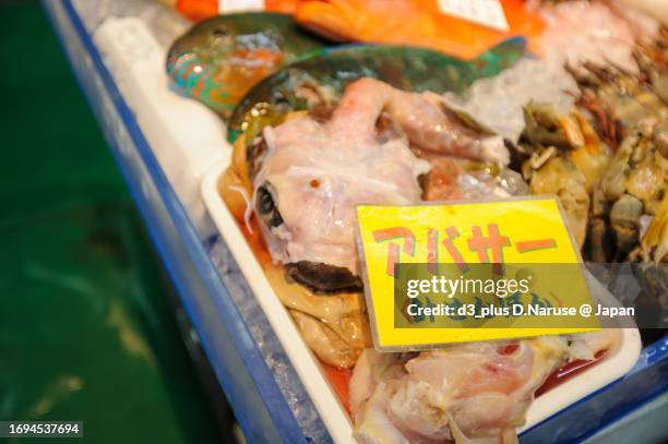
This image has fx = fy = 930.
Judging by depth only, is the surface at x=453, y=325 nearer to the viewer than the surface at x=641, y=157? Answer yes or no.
yes
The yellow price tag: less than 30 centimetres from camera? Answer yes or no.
no
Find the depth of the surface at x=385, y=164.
61.6 centimetres
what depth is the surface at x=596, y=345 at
56.3 centimetres
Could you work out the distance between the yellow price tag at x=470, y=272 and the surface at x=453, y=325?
3.9 centimetres
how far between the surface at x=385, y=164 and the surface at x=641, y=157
17.6 centimetres
